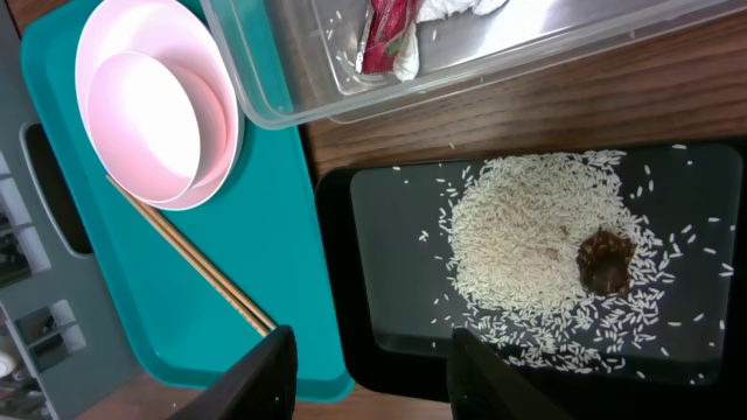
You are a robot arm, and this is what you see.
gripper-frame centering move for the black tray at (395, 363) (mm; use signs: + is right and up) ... (21, -191)
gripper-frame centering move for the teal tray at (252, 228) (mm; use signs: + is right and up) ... (-111, -92)
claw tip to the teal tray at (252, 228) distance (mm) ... 282
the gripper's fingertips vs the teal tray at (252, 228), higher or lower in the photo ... lower
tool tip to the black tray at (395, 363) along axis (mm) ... 174
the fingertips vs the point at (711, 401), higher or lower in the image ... higher
